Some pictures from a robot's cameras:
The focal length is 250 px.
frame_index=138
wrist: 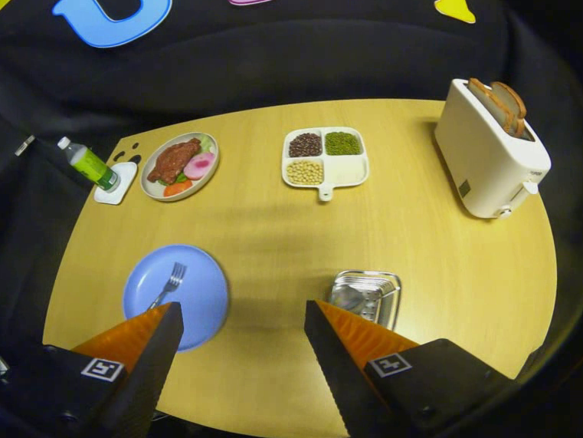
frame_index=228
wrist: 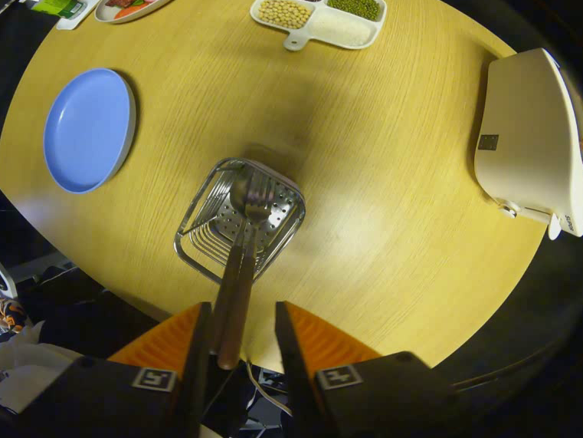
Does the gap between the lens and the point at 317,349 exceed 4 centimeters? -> Yep
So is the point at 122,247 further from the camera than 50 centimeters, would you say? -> Nope
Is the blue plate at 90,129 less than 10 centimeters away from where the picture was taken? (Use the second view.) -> Nope
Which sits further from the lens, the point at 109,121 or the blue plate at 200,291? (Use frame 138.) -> I'd go with the point at 109,121.
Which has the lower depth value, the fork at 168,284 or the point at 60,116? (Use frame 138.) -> The fork at 168,284 is nearer.
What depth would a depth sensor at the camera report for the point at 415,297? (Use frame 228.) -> 30 centimeters or so.
